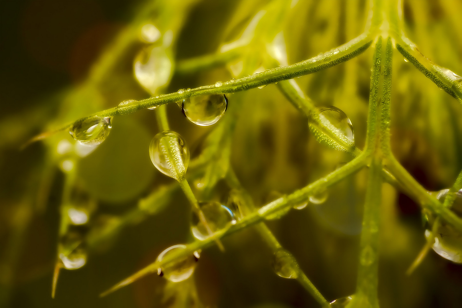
In this image, the depth of the green plant stem at (252, 217) is roughly two centimetres.
The translucent water bead at (170, 154) has a depth from the camera of two centimetres.
The range from the camera to the spot at pixel (172, 153) is two centimetres.
The depth of the spot at pixel (377, 167) is two centimetres.
